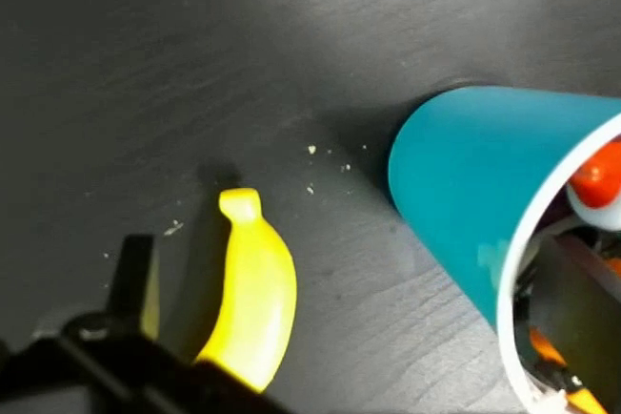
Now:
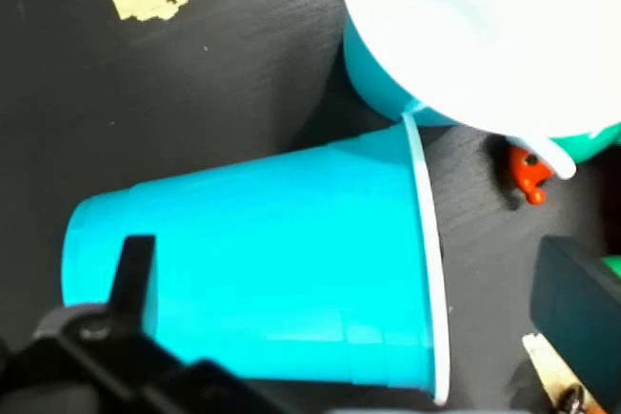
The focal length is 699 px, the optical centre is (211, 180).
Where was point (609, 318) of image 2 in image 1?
on the gripper
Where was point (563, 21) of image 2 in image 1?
out of view
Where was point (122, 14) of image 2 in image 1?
out of view
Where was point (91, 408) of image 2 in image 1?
on the gripper
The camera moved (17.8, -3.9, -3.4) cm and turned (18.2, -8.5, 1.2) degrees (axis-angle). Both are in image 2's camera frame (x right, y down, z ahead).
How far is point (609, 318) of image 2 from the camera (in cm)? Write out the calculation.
Match in image 1: it moves with the camera, so can't triangulate
Depth by eye ≈ 12.9 cm
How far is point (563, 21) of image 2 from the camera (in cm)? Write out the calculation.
Match in image 1: out of view, so can't triangulate
Depth by eye ≈ 17.6 cm
